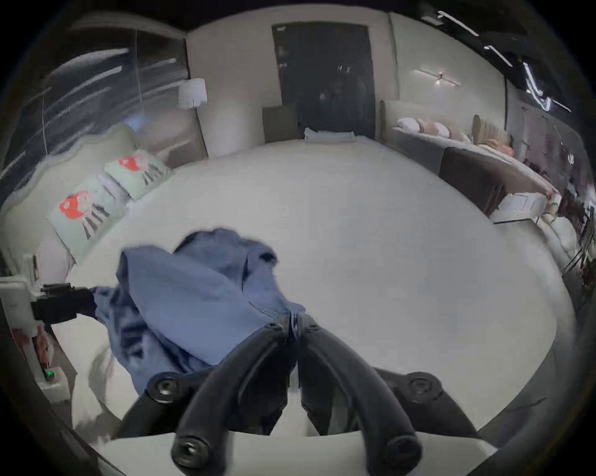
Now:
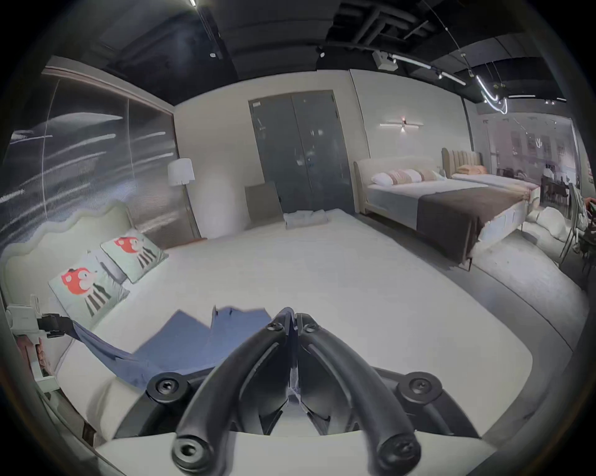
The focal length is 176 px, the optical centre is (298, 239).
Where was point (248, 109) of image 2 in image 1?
[270, 34]
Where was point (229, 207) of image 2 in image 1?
[243, 131]
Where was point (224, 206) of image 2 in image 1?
[237, 130]
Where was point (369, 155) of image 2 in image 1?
[398, 98]
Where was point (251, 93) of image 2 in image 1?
[276, 20]
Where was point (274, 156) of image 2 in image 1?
[296, 82]
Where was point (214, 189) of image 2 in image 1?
[227, 113]
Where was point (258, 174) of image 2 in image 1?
[277, 99]
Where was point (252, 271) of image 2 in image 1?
[267, 171]
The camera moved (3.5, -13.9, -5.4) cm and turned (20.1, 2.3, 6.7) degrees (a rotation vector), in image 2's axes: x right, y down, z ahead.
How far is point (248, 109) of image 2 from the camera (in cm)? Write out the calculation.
In image 1: (270, 34)
Lens distortion: too large to triangulate
Depth by eye ≈ 230.5 cm
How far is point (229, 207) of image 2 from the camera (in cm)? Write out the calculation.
In image 1: (243, 131)
Lens distortion: too large to triangulate
Depth by eye ≈ 278.7 cm
